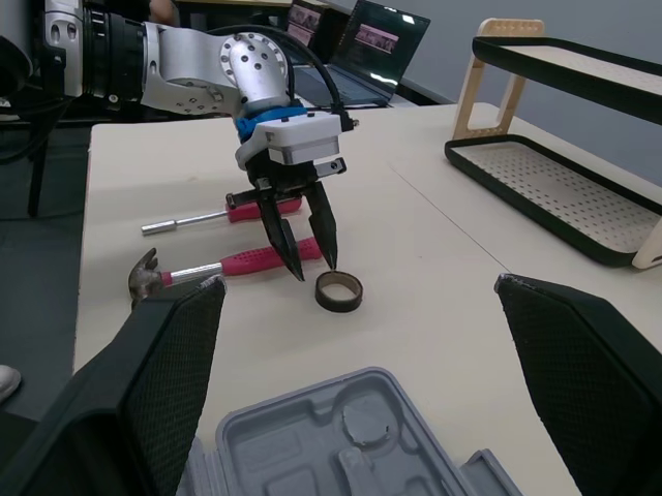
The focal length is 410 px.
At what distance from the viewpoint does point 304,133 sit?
26.2 centimetres

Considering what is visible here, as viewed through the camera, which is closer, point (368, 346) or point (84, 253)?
point (368, 346)

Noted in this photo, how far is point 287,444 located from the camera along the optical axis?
0.24 meters

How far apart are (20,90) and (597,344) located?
33.1cm

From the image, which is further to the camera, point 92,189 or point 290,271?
point 92,189

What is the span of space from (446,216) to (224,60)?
294mm

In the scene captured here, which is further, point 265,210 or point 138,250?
point 138,250

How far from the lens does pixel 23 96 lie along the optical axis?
0.27 m

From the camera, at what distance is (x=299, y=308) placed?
338 mm

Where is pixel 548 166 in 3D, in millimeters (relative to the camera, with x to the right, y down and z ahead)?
(307, -121, 560)

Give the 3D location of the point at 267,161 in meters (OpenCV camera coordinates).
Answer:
(-0.048, -0.070, 0.308)

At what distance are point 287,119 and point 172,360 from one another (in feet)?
0.76

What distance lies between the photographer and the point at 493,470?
0.689 ft

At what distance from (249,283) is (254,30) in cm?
22.0

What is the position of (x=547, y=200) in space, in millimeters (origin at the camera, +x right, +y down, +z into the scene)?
(261, -63, 480)

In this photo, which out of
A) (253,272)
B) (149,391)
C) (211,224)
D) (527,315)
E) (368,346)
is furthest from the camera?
(211,224)

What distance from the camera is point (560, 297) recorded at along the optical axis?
77 mm

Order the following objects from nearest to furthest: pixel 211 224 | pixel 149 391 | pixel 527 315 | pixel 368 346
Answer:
pixel 149 391, pixel 527 315, pixel 368 346, pixel 211 224

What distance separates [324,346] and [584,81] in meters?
0.36

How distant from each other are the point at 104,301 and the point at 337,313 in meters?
0.19

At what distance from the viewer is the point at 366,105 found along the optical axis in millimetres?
976

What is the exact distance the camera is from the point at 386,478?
227 millimetres

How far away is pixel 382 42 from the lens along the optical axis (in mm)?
1054
